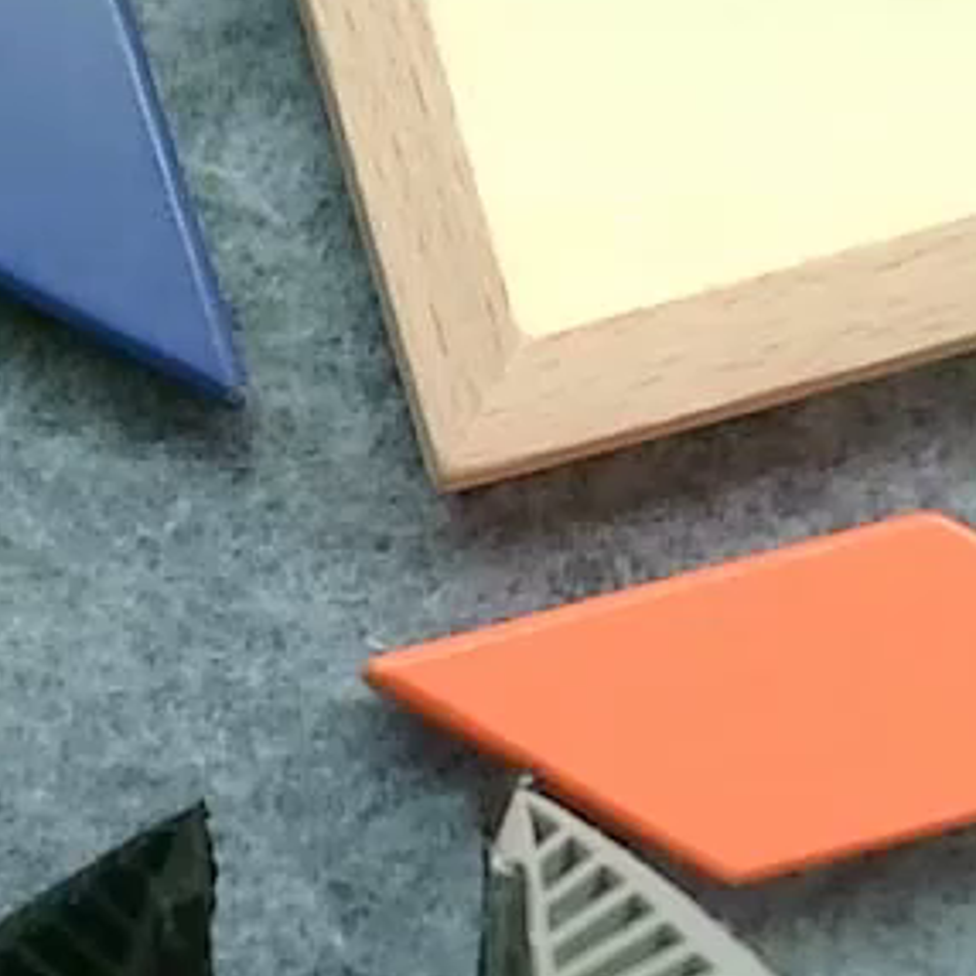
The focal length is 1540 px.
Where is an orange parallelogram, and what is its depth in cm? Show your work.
Location: (858, 691)
Endpoints: (795, 548), (874, 848)
Span in the image = √((874 − 795)² + (848 − 548)²) = 310 px
Real span ≈ 2.5 cm
Distance from the camera = focal length × real span / span in the image = 1540 × 2.5 / 310 = 12.4 cm
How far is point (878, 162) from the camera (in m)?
0.134
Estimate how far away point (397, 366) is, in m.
0.136
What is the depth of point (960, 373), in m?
0.134
